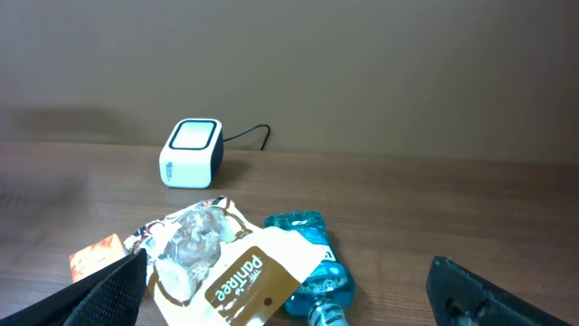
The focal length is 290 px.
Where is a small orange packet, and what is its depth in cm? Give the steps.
Pixel: (96, 257)
Endpoints: (71, 269), (122, 243)
Span in the image = √((122 − 71)² + (269 − 243)²) = 57 px
Real span ≈ 6.0 cm
Depth = focal length × real span ÷ span in the image = 290 × 6.0 ÷ 57 = 30.5 cm
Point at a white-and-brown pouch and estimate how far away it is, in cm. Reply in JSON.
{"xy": [234, 272], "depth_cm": 28.8}
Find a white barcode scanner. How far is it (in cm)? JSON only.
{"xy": [191, 152], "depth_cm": 48.5}
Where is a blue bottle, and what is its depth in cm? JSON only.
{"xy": [332, 280], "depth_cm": 28.0}
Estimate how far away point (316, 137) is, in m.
0.615
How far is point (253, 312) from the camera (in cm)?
26.0
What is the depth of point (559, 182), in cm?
51.3
